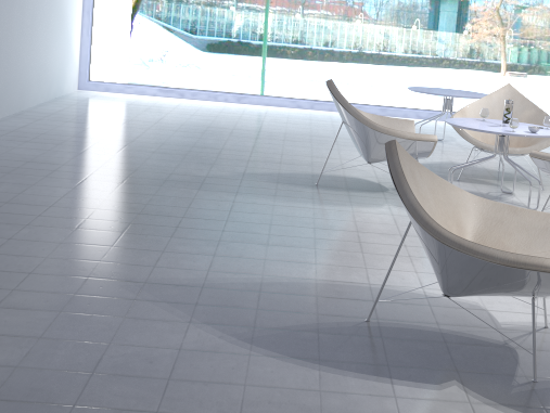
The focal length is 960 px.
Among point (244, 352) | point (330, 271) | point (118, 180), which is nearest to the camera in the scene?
point (244, 352)

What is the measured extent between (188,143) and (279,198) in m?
2.18

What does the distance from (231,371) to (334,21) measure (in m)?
10.2

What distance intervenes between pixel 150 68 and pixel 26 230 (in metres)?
8.52

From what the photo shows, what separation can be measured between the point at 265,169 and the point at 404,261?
8.24 ft

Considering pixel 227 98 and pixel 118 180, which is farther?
pixel 227 98

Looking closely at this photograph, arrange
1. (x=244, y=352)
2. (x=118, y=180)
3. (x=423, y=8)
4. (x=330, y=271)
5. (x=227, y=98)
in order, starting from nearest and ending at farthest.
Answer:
(x=244, y=352) < (x=330, y=271) < (x=118, y=180) < (x=227, y=98) < (x=423, y=8)

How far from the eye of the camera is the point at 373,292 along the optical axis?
4.38m

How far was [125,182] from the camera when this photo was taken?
6.38 metres

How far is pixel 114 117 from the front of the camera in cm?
947

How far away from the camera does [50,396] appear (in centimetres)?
305

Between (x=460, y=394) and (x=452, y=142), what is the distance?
6.66 metres

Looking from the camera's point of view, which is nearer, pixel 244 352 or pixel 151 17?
pixel 244 352

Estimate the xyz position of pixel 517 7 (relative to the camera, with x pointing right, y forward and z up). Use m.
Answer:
(3.34, 12.91, 2.73)

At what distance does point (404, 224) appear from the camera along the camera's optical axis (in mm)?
5791

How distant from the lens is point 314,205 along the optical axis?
614 cm

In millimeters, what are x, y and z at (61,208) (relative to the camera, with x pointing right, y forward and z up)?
(-1203, 5511, -8)

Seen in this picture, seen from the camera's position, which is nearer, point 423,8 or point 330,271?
point 330,271

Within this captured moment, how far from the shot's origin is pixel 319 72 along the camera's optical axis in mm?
13184

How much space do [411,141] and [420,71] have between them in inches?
276

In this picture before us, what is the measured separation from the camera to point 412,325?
13.0 feet

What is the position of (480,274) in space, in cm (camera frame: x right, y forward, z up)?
(73, 342, -24)

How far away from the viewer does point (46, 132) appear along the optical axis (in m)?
8.18
